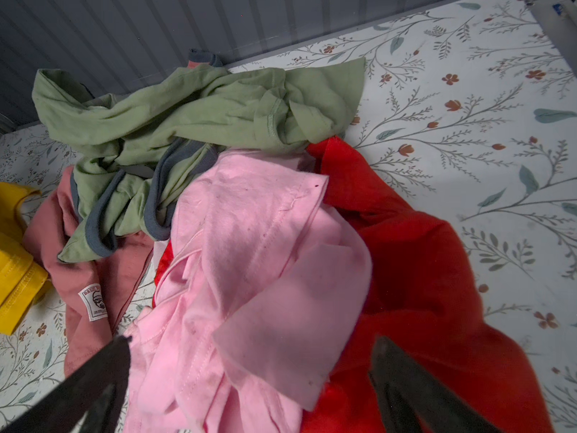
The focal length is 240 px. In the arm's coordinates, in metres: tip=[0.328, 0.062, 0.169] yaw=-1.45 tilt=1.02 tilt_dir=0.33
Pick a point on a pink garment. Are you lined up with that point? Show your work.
Pink garment: pixel (236, 346)
Spot straight below the gripper: (270, 351)
Gap right in the picture ≈ -0.017 m
Gap up in the picture ≈ 0.002 m
Picture right, in the arm's axes = (cos(yaw), sin(yaw)) = (cos(-1.45), sin(-1.45)) = (0.121, -0.993)
Picture up, in the arm's axes = (-sin(yaw), cos(yaw)) = (0.993, 0.121)
Move = gap right × picture right + gap up × picture up = -0.017 × (0.121, -0.993) + 0.002 × (0.993, 0.121) = (0.000, 0.017) m
Target = tip + move = (0.328, 0.062) + (0.000, 0.017) = (0.328, 0.079) m
Distance to move = √(0.000² + 0.017²) = 0.017 m
Lined up (within 0.02 m)? 0.017 < 0.02, so yes
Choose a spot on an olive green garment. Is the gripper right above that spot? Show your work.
Olive green garment: pixel (275, 110)
Spot straight below the gripper: (270, 351)
Gap right in the picture ≈ 0.004 m
Gap up in the picture ≈ 0.211 m
Picture right, in the arm's axes = (cos(yaw), sin(yaw)) = (cos(-1.45), sin(-1.45)) = (0.121, -0.993)
Picture up, in the arm's axes = (-sin(yaw), cos(yaw)) = (0.993, 0.121)
Move = gap right × picture right + gap up × picture up = 0.004 × (0.121, -0.993) + 0.211 × (0.993, 0.121) = (0.210, 0.022) m
Target = tip + move = (0.328, 0.062) + (0.210, 0.022) = (0.538, 0.084) m
Distance to move = √(0.210² + 0.022²) = 0.211 m
Lined up (within 0.02 m)? 0.211 ≥ 0.02, so no
